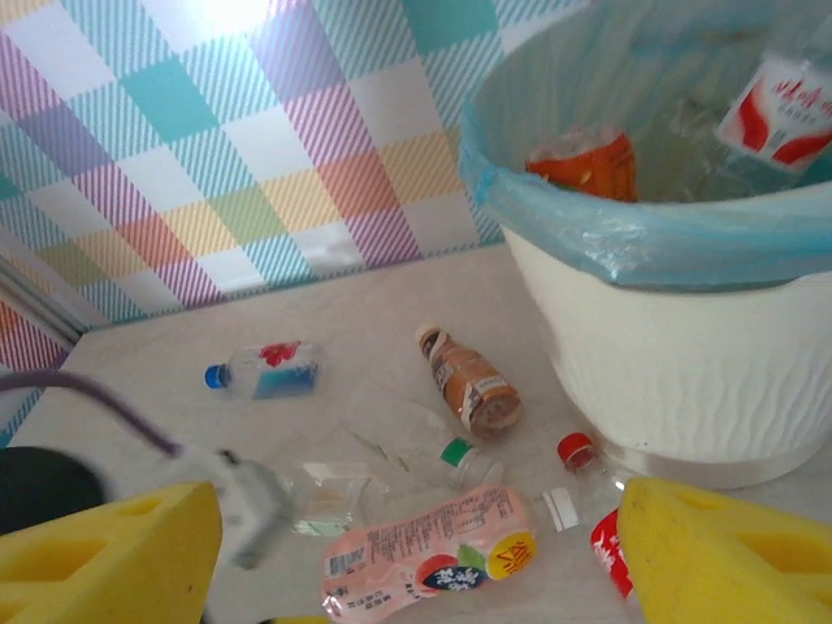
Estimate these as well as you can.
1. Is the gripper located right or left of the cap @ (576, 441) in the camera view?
Left.
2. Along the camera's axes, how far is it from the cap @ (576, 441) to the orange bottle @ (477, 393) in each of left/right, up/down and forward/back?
79 mm to the left / 36 mm up / 33 mm forward.
